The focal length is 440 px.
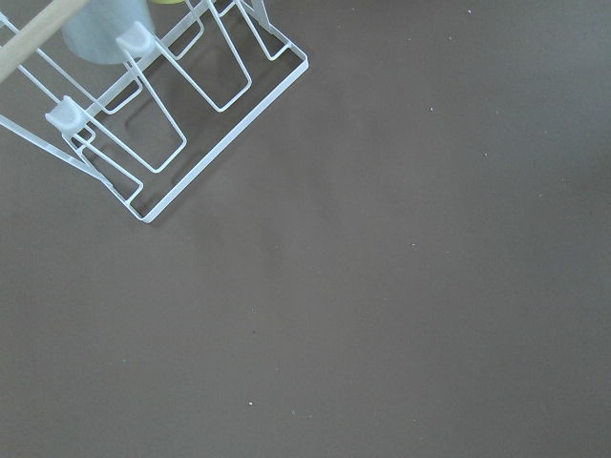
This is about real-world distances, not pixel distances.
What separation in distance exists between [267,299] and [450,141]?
225 mm

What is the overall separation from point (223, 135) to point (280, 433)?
0.926 feet

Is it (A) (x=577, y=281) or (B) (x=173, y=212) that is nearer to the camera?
(A) (x=577, y=281)

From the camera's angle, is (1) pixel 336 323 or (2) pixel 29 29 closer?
(2) pixel 29 29

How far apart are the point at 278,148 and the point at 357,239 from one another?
11.8 centimetres

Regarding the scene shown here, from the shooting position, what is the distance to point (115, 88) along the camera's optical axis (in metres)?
0.454

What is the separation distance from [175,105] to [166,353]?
0.802ft

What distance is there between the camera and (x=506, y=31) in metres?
0.431

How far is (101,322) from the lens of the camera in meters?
0.419

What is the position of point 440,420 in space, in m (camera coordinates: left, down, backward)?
(-0.113, 0.159, -0.374)

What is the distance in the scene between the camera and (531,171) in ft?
1.326

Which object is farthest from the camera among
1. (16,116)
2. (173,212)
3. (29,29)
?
(16,116)

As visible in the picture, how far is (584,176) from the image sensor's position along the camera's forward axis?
1.307 ft

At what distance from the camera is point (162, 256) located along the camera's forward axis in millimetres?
425

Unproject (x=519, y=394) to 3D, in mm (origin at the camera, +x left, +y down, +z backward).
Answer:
(-179, 137, -371)

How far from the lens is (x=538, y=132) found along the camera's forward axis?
0.410 m

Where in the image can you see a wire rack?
(180, 125)

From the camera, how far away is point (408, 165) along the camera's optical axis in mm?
417
